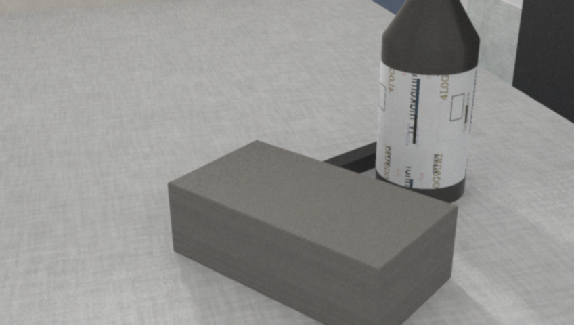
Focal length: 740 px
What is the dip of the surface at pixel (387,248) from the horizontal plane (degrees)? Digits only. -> 0
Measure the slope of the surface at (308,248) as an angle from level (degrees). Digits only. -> 90
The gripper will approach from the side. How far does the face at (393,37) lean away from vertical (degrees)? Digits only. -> 32
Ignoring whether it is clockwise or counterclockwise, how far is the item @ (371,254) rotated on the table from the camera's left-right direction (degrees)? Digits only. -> 39
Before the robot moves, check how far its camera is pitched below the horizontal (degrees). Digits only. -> 26
